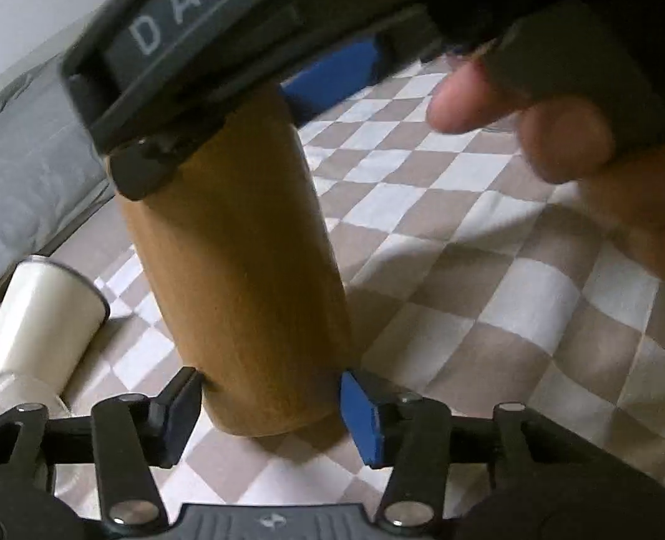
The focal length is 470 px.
Measure the straight-line distance from the checkered cloth at [491, 262] to the wooden cup at [238, 262]. [cm] Just the number.
13.1
camera to the wooden cup at [238, 262] distance pls
[cm] Just the number.
13.4
depth of the spot at [352, 490]
[cm] Just the number.
15.8
Please report the distance between the lens and the white tumbler at [38, 330]. [cm] Just the number.
26.7
What's the depth of the spot at [564, 393] in this frame? [cm] Just the number.
15.2
How far is the checkered cloth at [491, 262] from where the picture was taken? [cm] Just the number.
21.4
Does the gap between the lens and the spot at [432, 375] exceed 9.8 cm?
yes
How much is the distance from the white tumbler at [38, 330] to the spot at [423, 473]? [cm] Just the number.
28.6
